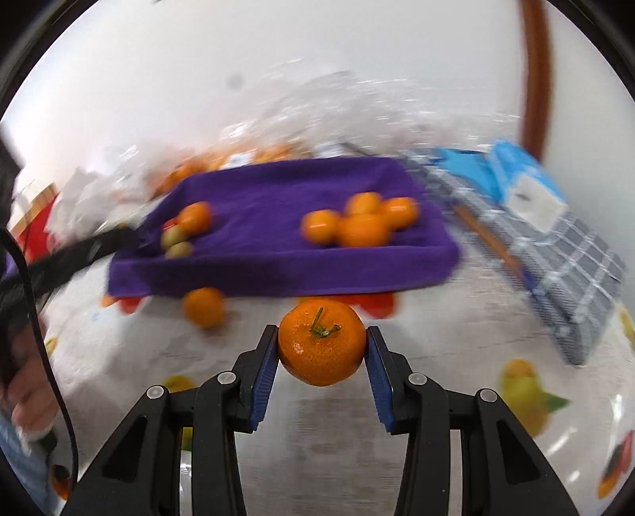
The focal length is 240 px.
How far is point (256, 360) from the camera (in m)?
0.09
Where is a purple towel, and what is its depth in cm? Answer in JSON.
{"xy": [254, 233], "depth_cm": 25.2}
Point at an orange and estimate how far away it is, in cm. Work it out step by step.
Position in the image: (322, 334)
Edge pixels: (278, 342), (365, 342)
Apparent span = 365 - 278 = 87 px
Real span ≈ 3.9 cm
Distance from the camera = focal length · real span / apparent span = 240 · 3.9 / 87 = 10.8 cm
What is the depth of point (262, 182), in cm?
33.2
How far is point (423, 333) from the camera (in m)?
0.16
